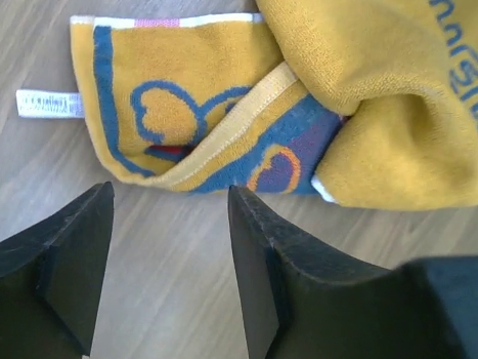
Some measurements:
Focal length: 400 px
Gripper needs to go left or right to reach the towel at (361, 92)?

right

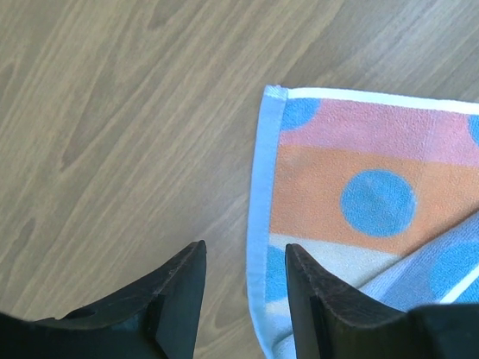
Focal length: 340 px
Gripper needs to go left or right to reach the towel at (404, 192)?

right

